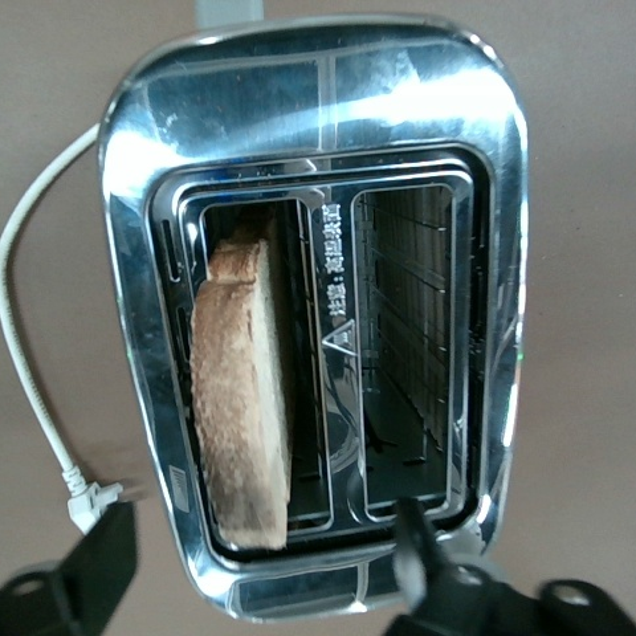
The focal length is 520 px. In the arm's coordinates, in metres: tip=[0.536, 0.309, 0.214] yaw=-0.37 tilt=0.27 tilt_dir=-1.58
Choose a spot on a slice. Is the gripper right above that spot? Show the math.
Slice: pixel (240, 374)
Spot straight below the gripper: (267, 517)
Offset right in the picture: about -0.005 m
Offset up in the picture: about 0.053 m
Picture right, in the arm's axes = (cos(yaw), sin(yaw)) = (cos(-0.37), sin(-0.37)) = (0.932, -0.362)
Picture up, in the arm's axes = (-sin(yaw), cos(yaw)) = (0.362, 0.932)
Move = offset right * picture right + offset up * picture up = -0.005 * (0.932, -0.362) + 0.053 * (0.362, 0.932) = (0.015, 0.051) m
Goal = tip + move = (0.536, 0.309) + (0.015, 0.051) = (0.551, 0.360) m
Distance to move = sqrt(0.015^2 + 0.051^2) = 0.053 m
Lined up (within 0.02 m)? 0.053 >= 0.02, so no
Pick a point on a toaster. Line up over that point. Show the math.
Toaster: pixel (372, 129)
Spot straight below the gripper: (267, 517)
Offset right in the picture: about 0.040 m
Offset up in the picture: about 0.118 m
Picture right, in the arm's axes = (cos(yaw), sin(yaw)) = (cos(-0.37), sin(-0.37)) = (0.932, -0.362)
Picture up, in the arm's axes = (-sin(yaw), cos(yaw)) = (0.362, 0.932)
Move = offset right * picture right + offset up * picture up = 0.040 * (0.932, -0.362) + 0.118 * (0.362, 0.932) = (0.080, 0.095) m
Goal = tip + move = (0.536, 0.309) + (0.080, 0.095) = (0.616, 0.404) m
Distance to move = sqrt(0.080^2 + 0.095^2) = 0.124 m
Lined up to begin with (within 0.02 m)? 0.124 >= 0.02, so no
